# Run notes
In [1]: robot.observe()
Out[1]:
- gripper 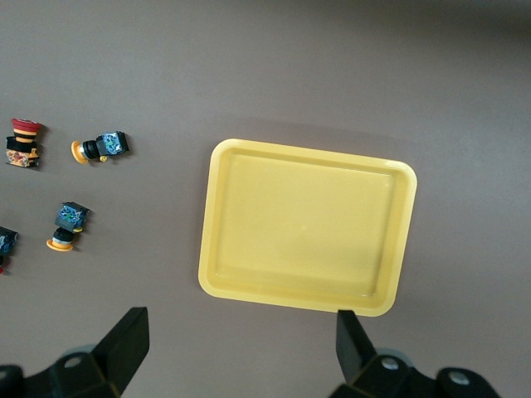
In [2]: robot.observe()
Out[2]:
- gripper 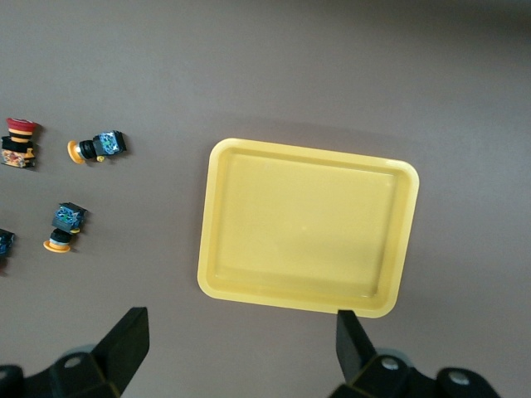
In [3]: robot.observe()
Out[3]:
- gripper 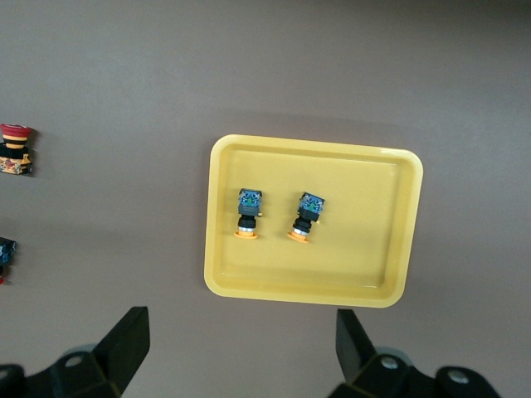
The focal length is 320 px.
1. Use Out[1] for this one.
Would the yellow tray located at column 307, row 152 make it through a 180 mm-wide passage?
No
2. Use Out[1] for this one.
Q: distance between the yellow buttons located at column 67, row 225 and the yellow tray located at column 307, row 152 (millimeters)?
410 mm
